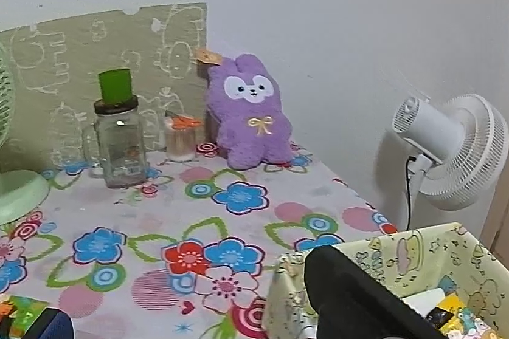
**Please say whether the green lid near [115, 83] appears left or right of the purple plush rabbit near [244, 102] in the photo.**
left

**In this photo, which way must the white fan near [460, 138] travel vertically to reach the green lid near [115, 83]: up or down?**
up

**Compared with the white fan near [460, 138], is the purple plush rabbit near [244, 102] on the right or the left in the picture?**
left

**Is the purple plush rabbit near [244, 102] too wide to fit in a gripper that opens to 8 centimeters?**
yep

